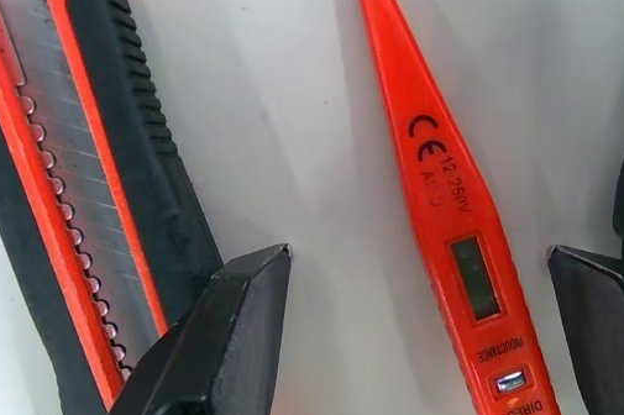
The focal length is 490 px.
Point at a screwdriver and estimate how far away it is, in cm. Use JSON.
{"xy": [461, 240], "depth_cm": 9.3}
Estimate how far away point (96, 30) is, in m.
0.079
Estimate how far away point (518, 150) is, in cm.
9.9
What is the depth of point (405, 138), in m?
0.090
